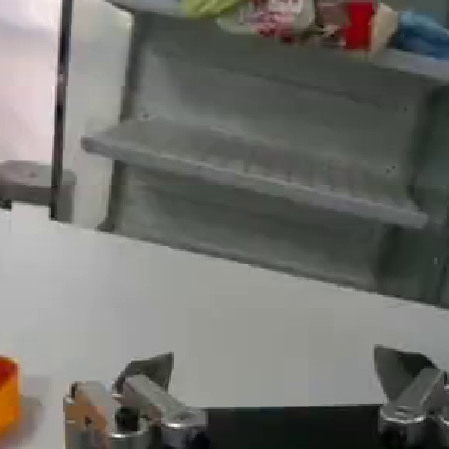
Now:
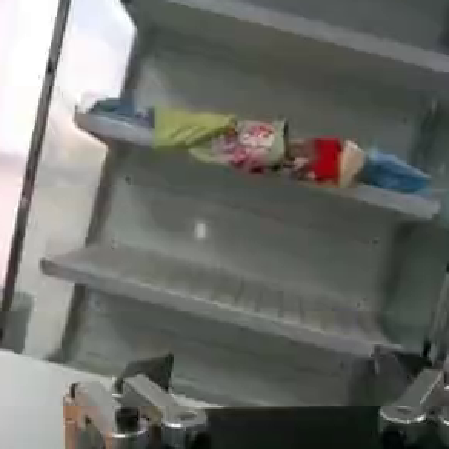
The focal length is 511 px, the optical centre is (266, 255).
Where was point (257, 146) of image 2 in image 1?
[286, 13]
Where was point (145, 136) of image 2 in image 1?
[171, 5]
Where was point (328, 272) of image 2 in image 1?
[358, 141]
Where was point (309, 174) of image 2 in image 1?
[340, 42]
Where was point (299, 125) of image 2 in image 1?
out of view
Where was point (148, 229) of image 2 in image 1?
[180, 103]
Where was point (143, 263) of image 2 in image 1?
[178, 137]
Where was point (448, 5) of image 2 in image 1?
out of view
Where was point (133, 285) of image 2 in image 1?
[171, 159]
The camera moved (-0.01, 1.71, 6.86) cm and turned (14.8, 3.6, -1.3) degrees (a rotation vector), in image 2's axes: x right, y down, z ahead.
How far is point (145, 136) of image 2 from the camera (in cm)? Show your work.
Match in image 1: (171, 5)
Lens distortion: small
Corrected for the turn = (171, 5) rotated by (-14.8, -3.6, 1.3) degrees = (151, 149)
Disparity in y = 149 − 136 = 13 px
Pixels from centre = 149 − 255 = -106 px
Depth = (focal length × move down − pixels from centre × move ahead) ÷ disparity = (511 × 1.71 − (-106) × 6.86) ÷ 13 = (873.81 − (-727.16)) ÷ 13 = 1600.97 ÷ 13 = 123.2 cm
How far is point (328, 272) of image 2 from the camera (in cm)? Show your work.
Match in image 1: (358, 141)
Lens distortion: small
Corrected for the turn = (358, 141) rotated by (-14.8, -3.6, 1.3) degrees = (324, 277)
Disparity in y = 277 − 272 = 5 px, too small to triangulate
Estimated depth ≈ 156.8 cm
